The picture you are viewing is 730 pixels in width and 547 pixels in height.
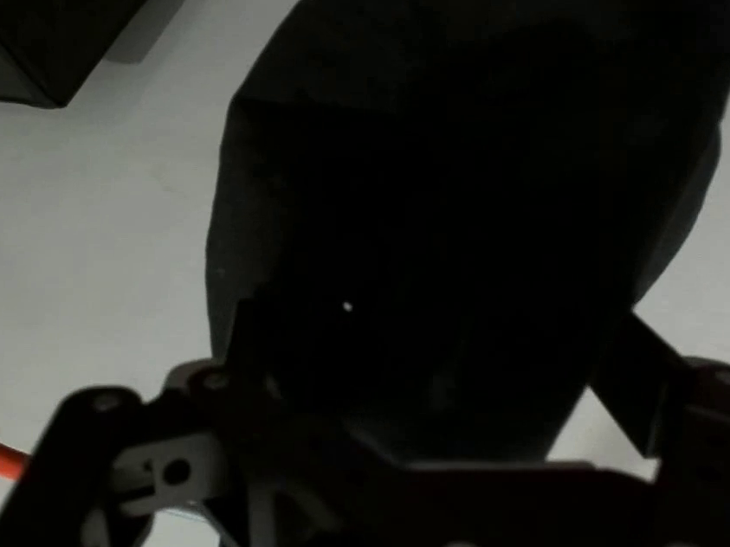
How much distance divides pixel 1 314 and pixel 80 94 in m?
0.425

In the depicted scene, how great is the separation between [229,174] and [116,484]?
0.105 m

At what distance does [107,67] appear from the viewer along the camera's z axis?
107.7cm

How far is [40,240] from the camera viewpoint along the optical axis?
2.952ft

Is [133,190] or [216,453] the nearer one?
[216,453]

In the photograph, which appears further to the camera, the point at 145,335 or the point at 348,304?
the point at 145,335

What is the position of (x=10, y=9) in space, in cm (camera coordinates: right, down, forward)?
(-46.6, -34.7, 79.7)

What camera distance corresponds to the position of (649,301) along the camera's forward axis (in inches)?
23.39

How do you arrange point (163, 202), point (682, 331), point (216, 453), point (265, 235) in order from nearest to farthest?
point (216, 453), point (265, 235), point (682, 331), point (163, 202)

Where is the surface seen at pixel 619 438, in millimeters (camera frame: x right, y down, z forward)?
(208, 136, 544)

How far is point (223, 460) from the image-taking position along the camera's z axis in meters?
0.114

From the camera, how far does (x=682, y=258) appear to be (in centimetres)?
60.5

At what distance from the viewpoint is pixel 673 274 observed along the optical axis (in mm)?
599

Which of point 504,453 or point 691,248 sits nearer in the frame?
point 504,453

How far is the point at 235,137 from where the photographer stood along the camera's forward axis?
7.18 inches

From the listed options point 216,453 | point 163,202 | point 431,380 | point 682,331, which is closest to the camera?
point 216,453

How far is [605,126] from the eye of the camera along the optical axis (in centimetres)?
14.2

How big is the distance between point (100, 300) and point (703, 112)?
30.89 inches

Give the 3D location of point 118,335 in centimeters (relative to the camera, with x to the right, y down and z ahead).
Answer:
(-30.6, 7.7, 76.4)

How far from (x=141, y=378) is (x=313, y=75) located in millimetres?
619

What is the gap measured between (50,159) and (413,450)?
1.027 metres

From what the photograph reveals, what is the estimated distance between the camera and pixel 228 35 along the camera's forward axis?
3.314ft

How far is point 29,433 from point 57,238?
294 mm
